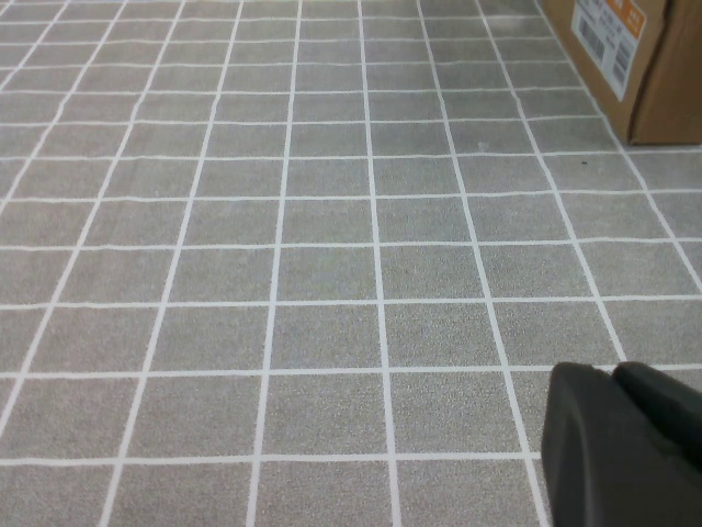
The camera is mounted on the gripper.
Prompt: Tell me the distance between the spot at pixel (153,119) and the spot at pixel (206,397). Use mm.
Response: 228 mm

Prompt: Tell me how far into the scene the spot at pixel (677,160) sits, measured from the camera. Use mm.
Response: 383 mm

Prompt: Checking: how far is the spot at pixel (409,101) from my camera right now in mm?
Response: 436 mm

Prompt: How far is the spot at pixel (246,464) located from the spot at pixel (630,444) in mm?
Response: 210 mm

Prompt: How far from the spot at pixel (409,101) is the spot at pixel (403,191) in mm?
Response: 99 mm

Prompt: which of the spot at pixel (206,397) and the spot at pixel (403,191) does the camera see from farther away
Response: the spot at pixel (403,191)

